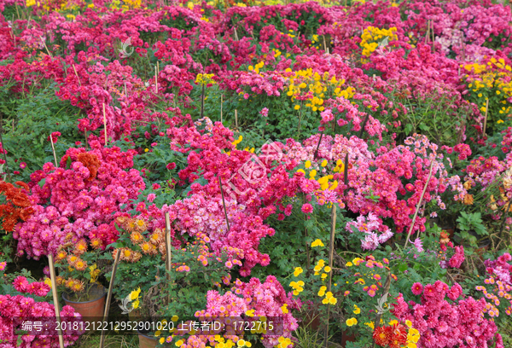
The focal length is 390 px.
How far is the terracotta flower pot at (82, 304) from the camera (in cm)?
274.6
